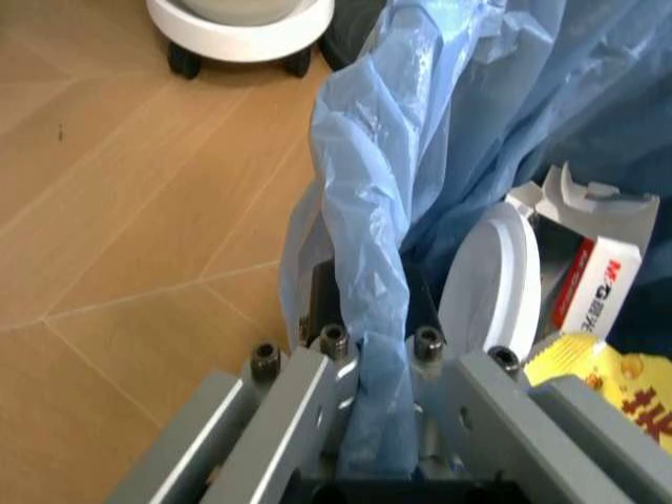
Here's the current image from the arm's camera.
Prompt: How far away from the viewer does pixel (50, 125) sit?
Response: Estimated at 0.599 m.

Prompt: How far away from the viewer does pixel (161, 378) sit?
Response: Estimated at 0.433 m.

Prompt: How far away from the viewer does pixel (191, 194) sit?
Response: Estimated at 0.565 m.

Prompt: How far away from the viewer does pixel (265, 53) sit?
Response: Estimated at 0.631 m.

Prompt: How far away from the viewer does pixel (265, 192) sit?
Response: Estimated at 0.583 m.

